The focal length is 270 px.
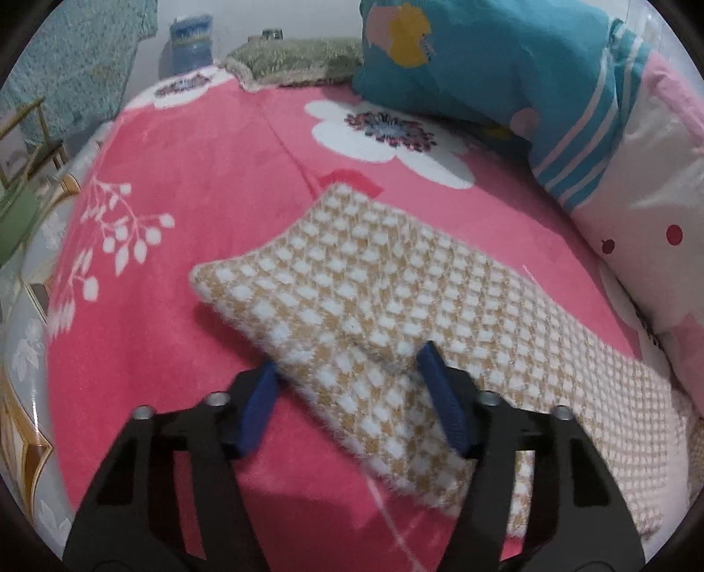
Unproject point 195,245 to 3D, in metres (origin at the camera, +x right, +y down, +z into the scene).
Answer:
(-0.097, -0.022, 0.144)

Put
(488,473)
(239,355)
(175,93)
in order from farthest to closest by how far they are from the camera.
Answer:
(175,93) → (239,355) → (488,473)

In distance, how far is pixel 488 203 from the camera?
235 millimetres

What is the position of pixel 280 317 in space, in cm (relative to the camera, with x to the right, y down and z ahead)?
(-3.0, 1.5, 10.7)

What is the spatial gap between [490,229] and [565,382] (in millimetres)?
138

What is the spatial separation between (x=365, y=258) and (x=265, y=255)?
0.174 feet

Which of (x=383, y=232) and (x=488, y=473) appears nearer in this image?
(x=488, y=473)

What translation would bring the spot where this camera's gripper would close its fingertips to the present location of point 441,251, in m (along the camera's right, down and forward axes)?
(0.055, -0.053, 0.028)

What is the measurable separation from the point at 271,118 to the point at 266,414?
0.307 metres

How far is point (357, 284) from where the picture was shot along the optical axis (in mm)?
133

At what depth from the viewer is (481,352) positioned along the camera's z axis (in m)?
0.120

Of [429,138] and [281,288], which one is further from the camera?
[429,138]

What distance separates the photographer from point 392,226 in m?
0.162

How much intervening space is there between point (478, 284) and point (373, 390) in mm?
90

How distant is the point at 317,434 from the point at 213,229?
0.134 metres

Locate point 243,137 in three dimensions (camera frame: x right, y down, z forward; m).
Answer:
(-0.111, -0.144, 0.229)

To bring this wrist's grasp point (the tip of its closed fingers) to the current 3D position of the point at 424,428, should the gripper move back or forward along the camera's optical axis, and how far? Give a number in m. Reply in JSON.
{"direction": "back", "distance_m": 0.034}

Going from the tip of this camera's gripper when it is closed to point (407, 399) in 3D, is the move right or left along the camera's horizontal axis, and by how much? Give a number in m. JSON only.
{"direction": "right", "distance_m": 0.023}

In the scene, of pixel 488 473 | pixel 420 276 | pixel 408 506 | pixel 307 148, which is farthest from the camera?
pixel 307 148

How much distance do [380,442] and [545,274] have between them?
0.634 ft

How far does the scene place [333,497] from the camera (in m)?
0.082

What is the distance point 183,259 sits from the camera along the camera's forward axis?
0.137 metres

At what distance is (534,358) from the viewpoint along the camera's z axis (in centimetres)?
12.3

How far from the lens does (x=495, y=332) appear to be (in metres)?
0.129

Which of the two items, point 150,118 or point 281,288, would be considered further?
point 150,118

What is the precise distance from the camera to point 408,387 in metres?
0.109

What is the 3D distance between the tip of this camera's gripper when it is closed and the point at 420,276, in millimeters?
55
